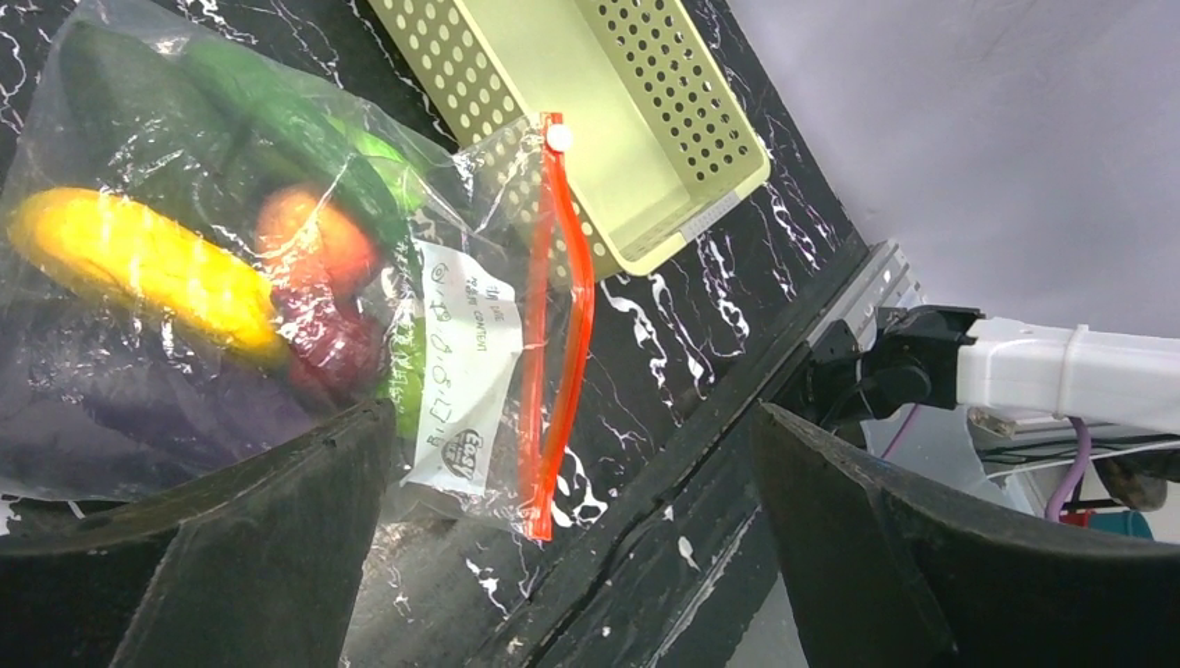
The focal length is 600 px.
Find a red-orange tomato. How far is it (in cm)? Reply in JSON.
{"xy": [317, 251], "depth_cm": 28.5}
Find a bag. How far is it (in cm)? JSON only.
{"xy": [272, 265], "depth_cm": 27.4}
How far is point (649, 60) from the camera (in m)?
0.508
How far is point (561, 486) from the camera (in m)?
0.403
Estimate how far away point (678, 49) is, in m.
0.487
